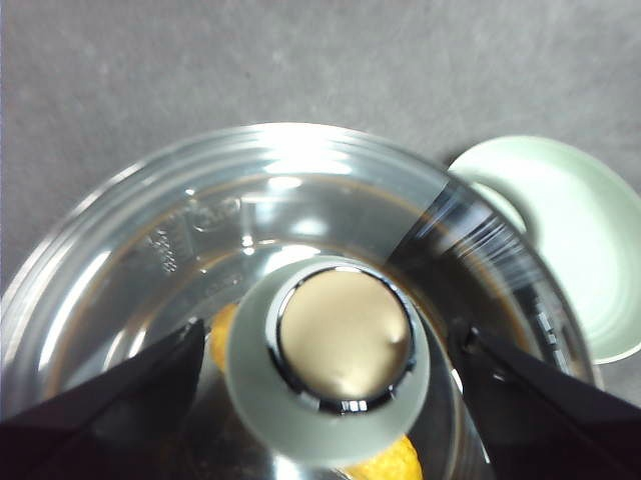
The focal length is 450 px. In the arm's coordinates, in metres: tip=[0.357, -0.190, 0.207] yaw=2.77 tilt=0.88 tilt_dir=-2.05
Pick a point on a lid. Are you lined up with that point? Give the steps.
Lid: pixel (170, 244)
Spot straight below the gripper: (326, 334)
Offset right in the picture ≈ -0.069 m
Offset up in the picture ≈ 0.070 m
Picture right, in the arm's axes = (cos(yaw), sin(yaw)) = (cos(2.77), sin(2.77)) = (-0.932, 0.363)
Picture up, in the arm's axes = (-sin(yaw), cos(yaw)) = (-0.363, -0.932)
Move = offset right × picture right + offset up × picture up = -0.069 × (-0.932, 0.363) + 0.070 × (-0.363, -0.932) = (0.039, -0.090) m
Target = tip + move = (0.357, -0.190) + (0.039, -0.090) = (0.396, -0.280) m
Length of the move = √(0.039² + (-0.090)²) = 0.098 m
Lined up (within 0.02 m)? 0.098 ≥ 0.02, so no
